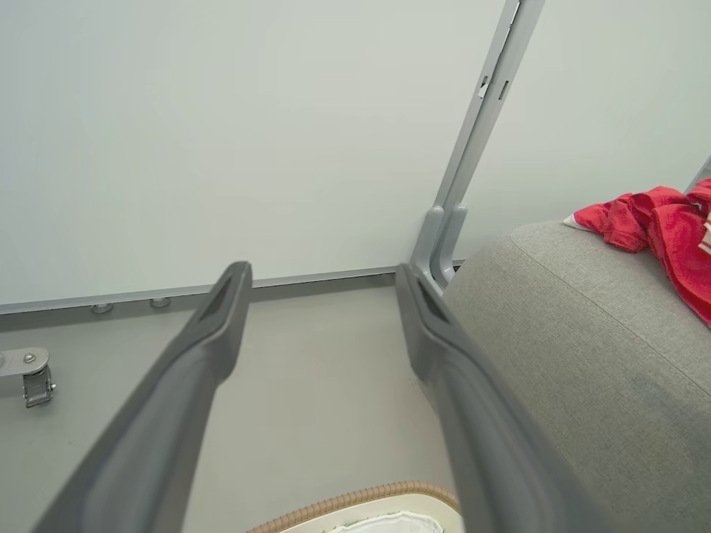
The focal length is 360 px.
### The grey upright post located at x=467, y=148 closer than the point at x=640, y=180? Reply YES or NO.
YES

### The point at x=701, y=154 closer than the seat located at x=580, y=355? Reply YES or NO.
NO

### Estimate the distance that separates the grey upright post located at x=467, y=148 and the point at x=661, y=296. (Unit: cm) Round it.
44cm

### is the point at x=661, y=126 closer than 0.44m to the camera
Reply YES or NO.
NO

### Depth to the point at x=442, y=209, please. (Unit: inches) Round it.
32in

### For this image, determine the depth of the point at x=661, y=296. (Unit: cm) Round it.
43cm

